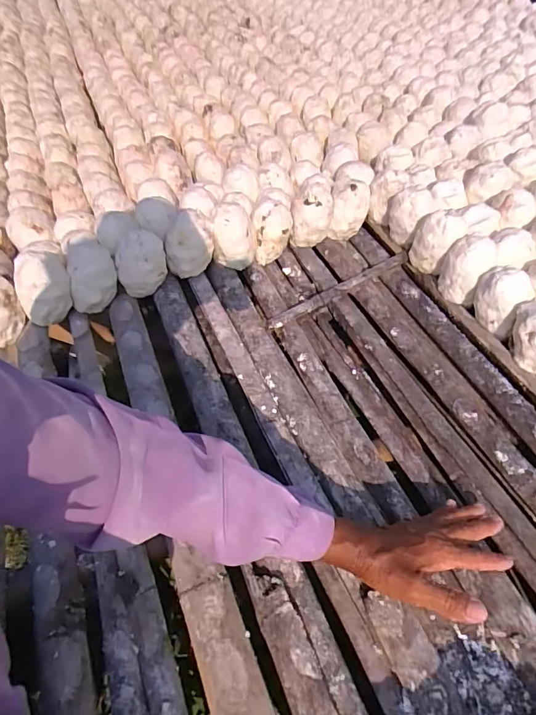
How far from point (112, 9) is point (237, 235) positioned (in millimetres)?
1295

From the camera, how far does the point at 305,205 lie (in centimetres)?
77.9

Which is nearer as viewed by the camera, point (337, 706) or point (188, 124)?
point (337, 706)

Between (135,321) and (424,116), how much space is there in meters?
0.775

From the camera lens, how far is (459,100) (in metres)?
0.988

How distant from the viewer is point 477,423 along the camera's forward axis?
589mm

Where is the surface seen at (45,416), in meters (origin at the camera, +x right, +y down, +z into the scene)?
(-0.135, 0.036, 0.269)

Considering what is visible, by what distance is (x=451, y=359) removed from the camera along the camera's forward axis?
26.78 inches

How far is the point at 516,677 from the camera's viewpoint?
41.1 centimetres

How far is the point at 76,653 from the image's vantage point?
0.426 metres

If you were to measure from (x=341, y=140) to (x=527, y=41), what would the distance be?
78.8 cm

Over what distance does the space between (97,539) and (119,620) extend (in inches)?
6.73

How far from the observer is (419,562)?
0.409m

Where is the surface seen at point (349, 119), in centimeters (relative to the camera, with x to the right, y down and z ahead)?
(18.1, -52.6, 98.0)

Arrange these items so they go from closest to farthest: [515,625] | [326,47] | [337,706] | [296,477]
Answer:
[337,706], [515,625], [296,477], [326,47]

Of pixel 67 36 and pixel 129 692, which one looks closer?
pixel 129 692

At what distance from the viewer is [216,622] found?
43.3 cm

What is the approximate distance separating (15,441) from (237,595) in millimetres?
307

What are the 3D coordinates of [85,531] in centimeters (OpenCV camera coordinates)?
(-13.6, 12.9, 33.0)

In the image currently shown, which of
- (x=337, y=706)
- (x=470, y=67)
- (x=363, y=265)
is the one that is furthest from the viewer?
(x=470, y=67)

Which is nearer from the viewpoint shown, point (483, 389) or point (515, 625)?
point (515, 625)

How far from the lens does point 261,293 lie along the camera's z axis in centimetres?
76.7

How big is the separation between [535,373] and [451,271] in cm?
20.0
